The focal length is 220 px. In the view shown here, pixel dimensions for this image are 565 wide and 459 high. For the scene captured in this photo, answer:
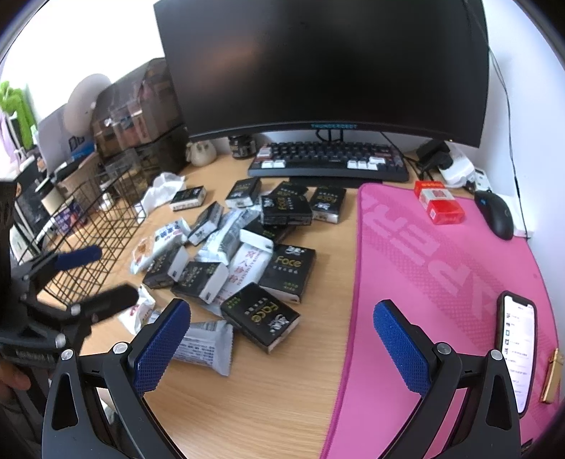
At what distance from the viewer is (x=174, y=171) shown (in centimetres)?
51.1

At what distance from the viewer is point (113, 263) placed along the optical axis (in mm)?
305

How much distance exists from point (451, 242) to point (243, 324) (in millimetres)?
285

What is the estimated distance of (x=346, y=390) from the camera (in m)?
0.147

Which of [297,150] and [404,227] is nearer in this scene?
[404,227]

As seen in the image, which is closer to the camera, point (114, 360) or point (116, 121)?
point (114, 360)

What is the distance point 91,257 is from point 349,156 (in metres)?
0.437

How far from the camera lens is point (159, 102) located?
40.6 centimetres

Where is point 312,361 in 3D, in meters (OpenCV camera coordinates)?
(0.028, 0.120, 0.175)

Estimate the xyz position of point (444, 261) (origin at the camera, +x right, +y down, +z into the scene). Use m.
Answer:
(0.205, 0.039, 0.223)

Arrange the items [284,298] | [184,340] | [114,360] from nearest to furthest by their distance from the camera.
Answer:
[114,360] → [184,340] → [284,298]

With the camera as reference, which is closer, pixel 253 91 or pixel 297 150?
pixel 253 91

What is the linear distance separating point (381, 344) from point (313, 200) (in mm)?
214

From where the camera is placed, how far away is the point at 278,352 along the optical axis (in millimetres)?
186

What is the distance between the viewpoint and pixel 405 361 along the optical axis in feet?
0.225

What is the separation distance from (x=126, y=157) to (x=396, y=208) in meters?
0.533

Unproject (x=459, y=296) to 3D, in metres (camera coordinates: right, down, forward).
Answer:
(0.204, 0.074, 0.186)

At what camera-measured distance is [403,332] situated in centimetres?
7.4

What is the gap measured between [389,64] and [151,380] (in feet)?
1.307

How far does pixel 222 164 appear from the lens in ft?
1.707

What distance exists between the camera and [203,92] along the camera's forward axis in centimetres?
31.6

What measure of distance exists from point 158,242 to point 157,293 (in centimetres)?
7.9

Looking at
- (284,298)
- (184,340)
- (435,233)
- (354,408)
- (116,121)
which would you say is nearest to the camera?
(354,408)
